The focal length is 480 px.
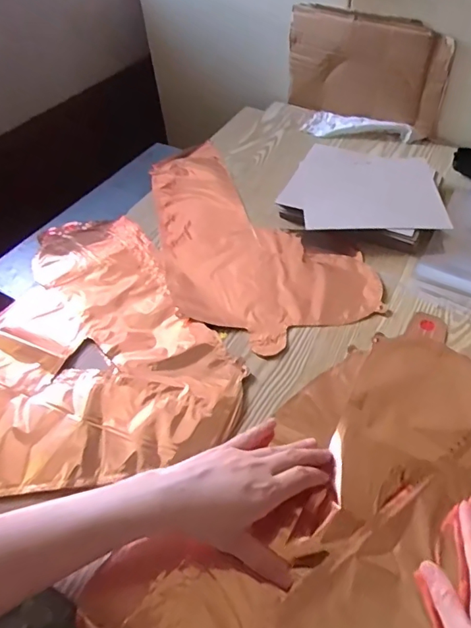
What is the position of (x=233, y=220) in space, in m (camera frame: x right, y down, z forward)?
(-0.003, -0.138, 0.692)

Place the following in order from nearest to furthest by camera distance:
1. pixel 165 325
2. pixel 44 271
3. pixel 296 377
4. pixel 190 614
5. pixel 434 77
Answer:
pixel 190 614
pixel 296 377
pixel 165 325
pixel 44 271
pixel 434 77

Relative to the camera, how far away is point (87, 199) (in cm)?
79.2

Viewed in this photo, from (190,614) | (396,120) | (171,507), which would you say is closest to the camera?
(171,507)

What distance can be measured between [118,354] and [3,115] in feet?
3.13

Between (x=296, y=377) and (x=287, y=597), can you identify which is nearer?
(x=287, y=597)

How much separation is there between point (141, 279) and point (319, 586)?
391mm

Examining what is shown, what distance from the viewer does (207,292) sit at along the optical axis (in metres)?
0.61

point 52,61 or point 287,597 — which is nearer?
point 287,597

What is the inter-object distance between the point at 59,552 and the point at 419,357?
37.4cm

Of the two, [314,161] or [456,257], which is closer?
[456,257]

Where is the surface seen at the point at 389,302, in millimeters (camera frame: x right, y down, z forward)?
(185, -16, 575)

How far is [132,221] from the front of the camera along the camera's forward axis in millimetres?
712

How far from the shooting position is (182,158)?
82.7cm

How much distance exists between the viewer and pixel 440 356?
1.688 ft

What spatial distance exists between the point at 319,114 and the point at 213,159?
23.4 centimetres

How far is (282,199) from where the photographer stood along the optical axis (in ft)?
2.42

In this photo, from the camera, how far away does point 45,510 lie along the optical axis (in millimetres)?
369

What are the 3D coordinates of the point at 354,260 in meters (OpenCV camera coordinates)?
(0.156, -0.072, 0.627)

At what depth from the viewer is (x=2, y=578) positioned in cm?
34.7

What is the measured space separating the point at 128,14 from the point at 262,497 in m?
1.40

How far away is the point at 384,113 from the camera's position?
2.734ft

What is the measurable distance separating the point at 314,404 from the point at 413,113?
0.59 meters
